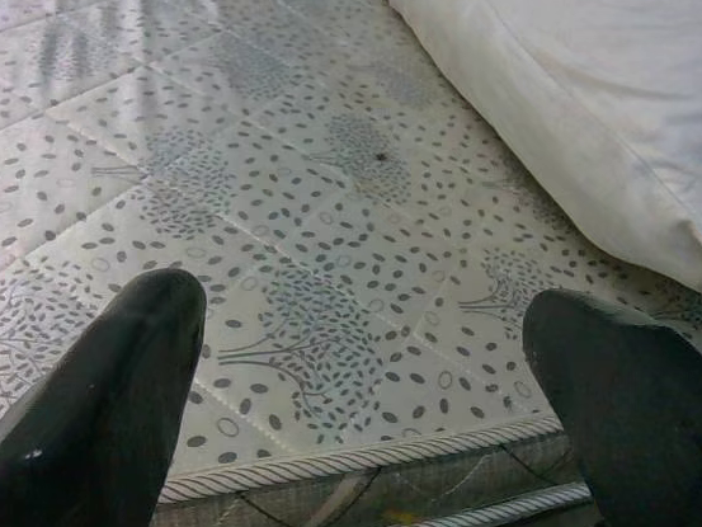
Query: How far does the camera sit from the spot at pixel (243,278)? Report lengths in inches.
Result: 11.9
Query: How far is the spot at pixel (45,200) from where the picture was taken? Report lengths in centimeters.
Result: 30.8
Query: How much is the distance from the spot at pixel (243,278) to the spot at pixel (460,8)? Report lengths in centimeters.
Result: 29.1
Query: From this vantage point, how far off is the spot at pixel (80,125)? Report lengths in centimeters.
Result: 35.5
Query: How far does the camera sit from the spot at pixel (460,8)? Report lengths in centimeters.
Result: 42.3
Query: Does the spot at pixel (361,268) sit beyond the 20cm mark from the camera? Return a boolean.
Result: True
